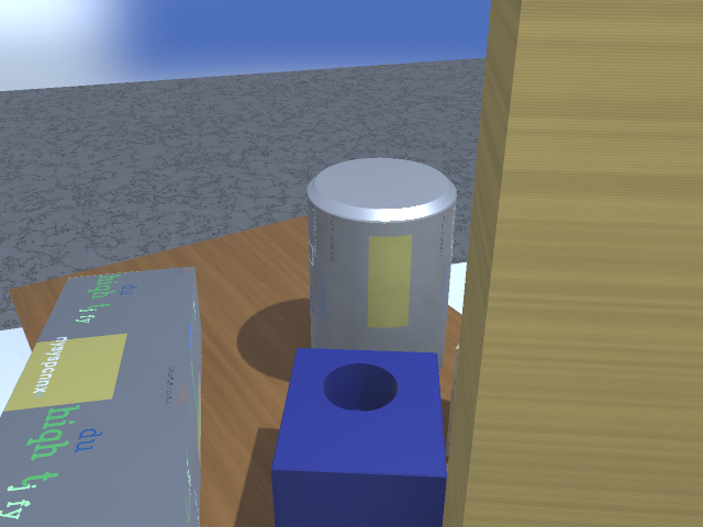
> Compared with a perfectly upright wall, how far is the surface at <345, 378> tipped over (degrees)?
0°
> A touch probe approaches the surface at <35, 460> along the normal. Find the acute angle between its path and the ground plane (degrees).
82°
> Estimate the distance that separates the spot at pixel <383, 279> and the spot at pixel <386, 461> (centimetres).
9.9 cm
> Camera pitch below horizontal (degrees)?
29°
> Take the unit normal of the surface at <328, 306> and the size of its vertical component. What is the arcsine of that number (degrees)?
0°
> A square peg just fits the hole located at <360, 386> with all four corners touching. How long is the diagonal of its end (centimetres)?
3.2 cm
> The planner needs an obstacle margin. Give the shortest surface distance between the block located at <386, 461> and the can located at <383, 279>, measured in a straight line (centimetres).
2.6 cm
